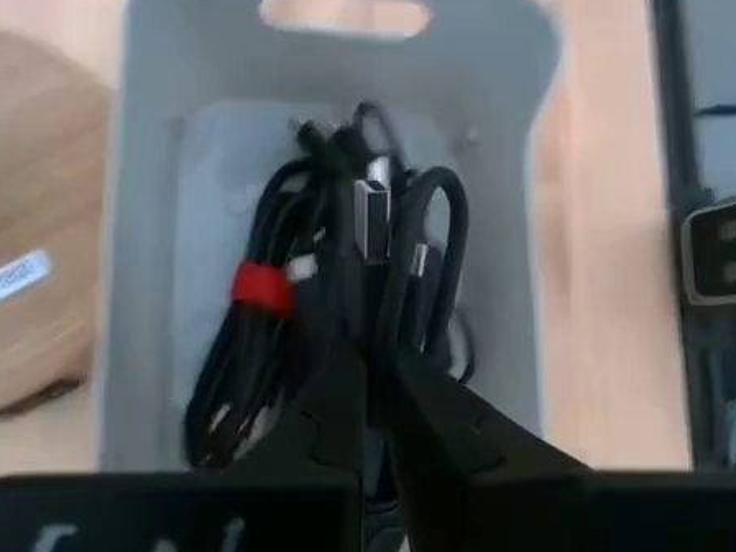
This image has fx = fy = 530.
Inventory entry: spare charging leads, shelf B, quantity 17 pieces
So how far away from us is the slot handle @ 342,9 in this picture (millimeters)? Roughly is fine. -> 252 millimeters
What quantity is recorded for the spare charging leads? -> 17 pieces
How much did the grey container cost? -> The photo can't tell me what the container cost.
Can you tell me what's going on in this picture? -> A dark gripper reaches over a grey bin holding bundled black cables, set on a light wooden surface.
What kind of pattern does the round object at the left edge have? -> Wood grain
